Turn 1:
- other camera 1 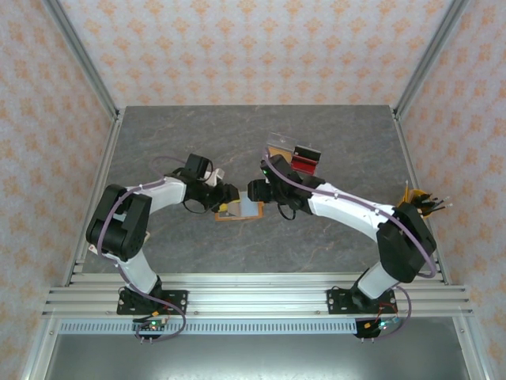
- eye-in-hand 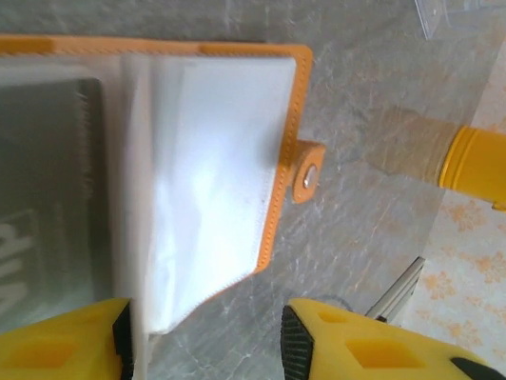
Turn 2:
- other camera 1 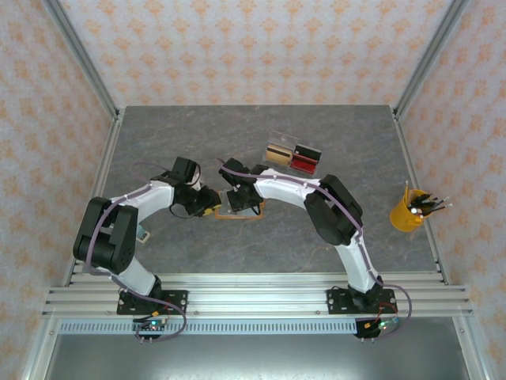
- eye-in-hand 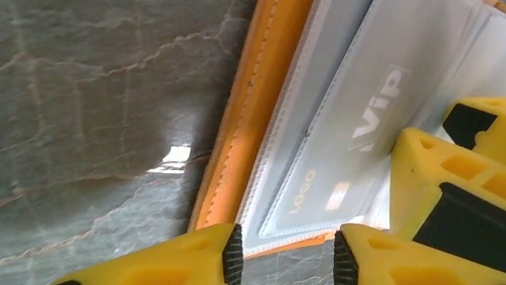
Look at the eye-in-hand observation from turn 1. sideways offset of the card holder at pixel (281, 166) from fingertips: right: 29 millimeters
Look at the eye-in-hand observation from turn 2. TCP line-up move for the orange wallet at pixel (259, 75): left: 7 millimeters, up: 34 millimeters
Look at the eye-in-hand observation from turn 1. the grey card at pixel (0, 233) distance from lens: 81 millimeters
